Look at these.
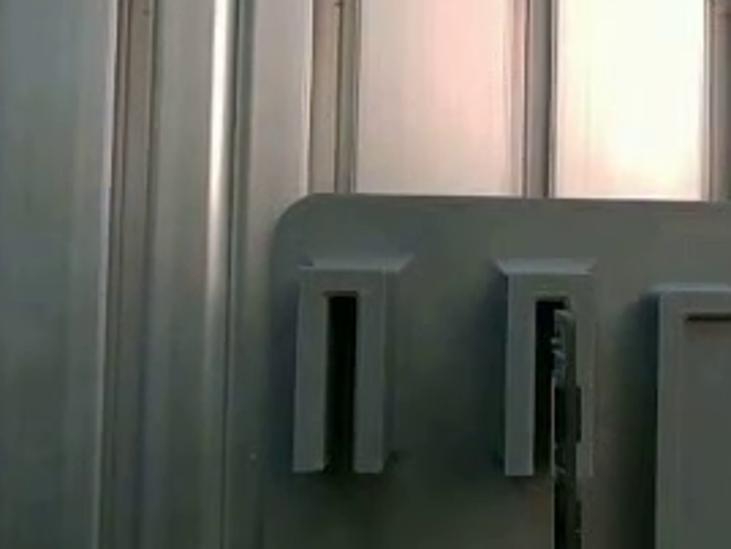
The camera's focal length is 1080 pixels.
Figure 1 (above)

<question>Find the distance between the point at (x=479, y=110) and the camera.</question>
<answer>about 21.4 cm</answer>
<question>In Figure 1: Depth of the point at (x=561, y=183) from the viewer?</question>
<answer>about 21.2 cm</answer>
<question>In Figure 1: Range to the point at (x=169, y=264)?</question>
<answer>about 22.0 cm</answer>
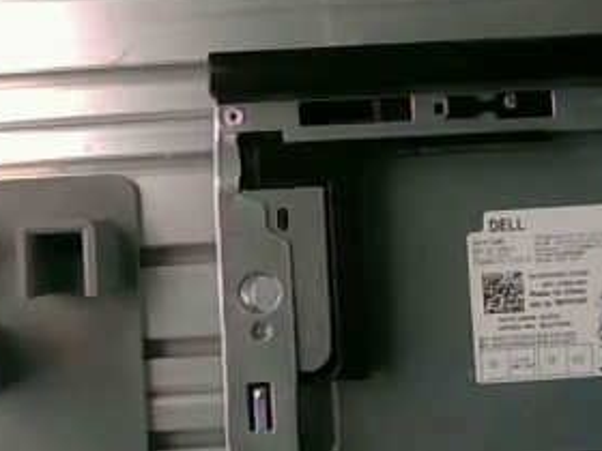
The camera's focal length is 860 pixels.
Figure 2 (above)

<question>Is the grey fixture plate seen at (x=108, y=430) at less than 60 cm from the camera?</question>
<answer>yes</answer>
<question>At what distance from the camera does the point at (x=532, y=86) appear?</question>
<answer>about 20.3 cm</answer>
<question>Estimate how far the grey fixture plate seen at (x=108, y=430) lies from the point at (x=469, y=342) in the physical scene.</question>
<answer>about 20.2 cm</answer>
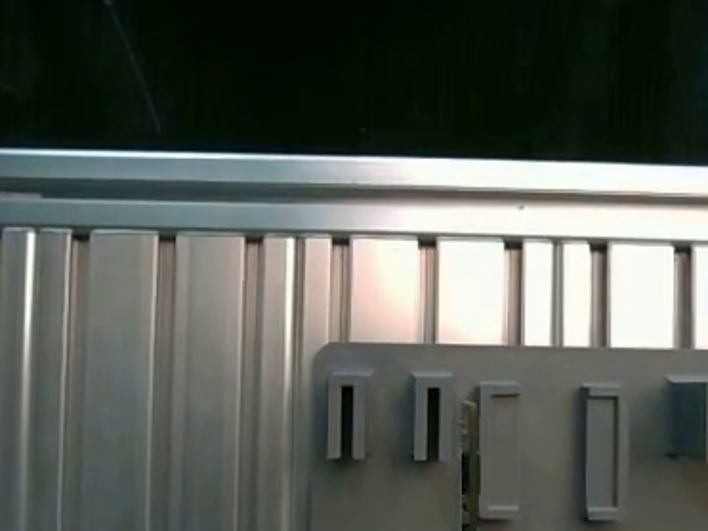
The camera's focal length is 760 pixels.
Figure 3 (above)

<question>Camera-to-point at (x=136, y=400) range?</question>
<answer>about 34.3 cm</answer>
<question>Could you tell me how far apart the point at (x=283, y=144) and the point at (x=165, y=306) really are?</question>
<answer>about 84.5 cm</answer>
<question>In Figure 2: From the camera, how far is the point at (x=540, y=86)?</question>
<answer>about 20.3 cm</answer>
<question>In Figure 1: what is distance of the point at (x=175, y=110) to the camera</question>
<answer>about 22.0 cm</answer>
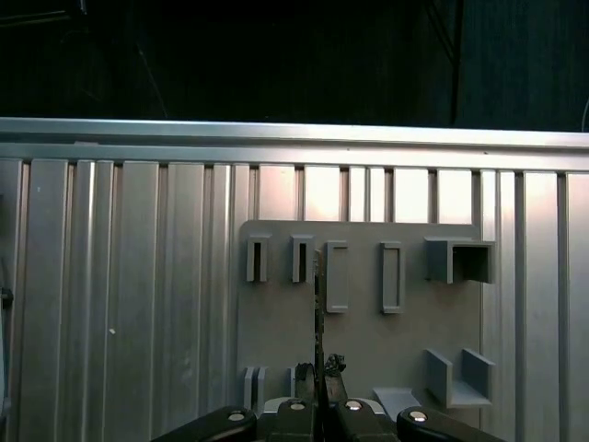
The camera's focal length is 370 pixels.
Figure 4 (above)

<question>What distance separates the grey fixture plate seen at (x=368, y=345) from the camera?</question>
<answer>about 30.8 cm</answer>
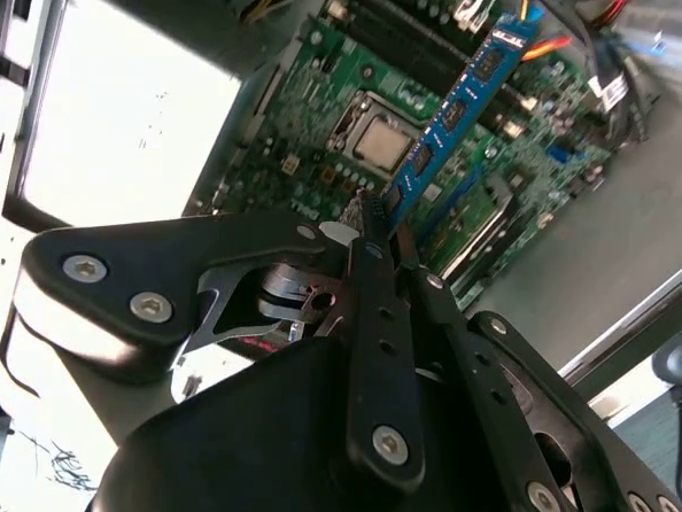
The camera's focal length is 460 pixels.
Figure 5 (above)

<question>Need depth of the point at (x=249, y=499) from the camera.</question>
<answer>about 5.7 cm</answer>
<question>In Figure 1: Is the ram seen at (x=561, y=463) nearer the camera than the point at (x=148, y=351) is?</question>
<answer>yes</answer>
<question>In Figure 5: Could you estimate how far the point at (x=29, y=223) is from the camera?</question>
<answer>about 23.7 cm</answer>
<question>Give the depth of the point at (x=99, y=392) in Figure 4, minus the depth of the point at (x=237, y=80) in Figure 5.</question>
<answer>10.6 cm</answer>
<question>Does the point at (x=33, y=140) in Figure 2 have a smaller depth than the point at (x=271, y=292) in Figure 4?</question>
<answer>no</answer>
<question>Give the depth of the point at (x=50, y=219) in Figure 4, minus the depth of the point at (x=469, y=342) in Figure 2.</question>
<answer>9.6 cm</answer>
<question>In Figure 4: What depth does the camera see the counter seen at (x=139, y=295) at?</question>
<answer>about 31.0 cm</answer>
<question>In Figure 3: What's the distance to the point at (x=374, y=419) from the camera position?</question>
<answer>about 33.0 cm</answer>
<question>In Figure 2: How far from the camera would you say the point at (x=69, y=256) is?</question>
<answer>about 34.9 cm</answer>
